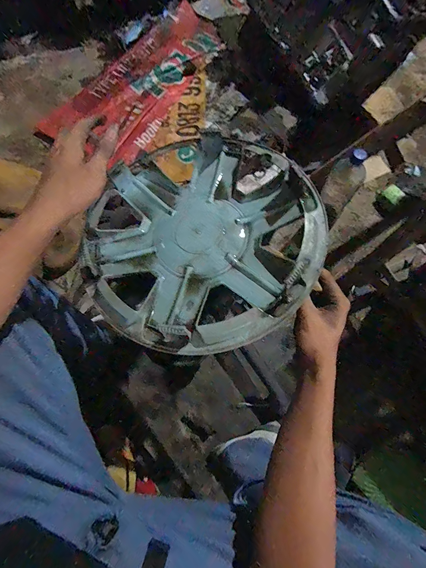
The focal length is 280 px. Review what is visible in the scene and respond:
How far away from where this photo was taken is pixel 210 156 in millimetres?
480

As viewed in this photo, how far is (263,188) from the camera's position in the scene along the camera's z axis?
445 mm

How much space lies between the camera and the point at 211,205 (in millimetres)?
455

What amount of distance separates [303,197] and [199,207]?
0.16 metres

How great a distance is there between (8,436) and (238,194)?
46.4 cm

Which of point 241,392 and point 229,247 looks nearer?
point 229,247

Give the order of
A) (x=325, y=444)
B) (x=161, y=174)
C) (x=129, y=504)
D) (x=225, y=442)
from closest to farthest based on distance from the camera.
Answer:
(x=325, y=444) → (x=129, y=504) → (x=161, y=174) → (x=225, y=442)

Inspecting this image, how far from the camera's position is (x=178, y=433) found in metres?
0.73

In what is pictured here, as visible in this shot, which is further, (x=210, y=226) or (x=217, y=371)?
(x=217, y=371)

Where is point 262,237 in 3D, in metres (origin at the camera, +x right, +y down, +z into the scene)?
(0.074, -0.070, 0.424)

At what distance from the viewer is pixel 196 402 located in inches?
30.18

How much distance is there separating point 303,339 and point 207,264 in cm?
16.8

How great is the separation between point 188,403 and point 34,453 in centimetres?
43.3

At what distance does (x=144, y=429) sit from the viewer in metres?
0.73

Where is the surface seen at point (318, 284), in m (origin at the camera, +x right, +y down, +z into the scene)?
(0.142, 0.000, 0.383)

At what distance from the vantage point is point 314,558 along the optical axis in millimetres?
307

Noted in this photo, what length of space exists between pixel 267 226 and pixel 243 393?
507 millimetres

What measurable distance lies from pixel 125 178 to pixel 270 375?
1.944ft

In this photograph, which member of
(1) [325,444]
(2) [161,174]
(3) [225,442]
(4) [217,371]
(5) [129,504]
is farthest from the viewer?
(4) [217,371]

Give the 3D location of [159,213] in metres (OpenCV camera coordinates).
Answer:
(-0.086, -0.113, 0.454)

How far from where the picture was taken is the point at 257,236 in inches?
16.76

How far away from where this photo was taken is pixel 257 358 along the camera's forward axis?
2.582ft

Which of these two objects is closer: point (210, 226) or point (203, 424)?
point (210, 226)
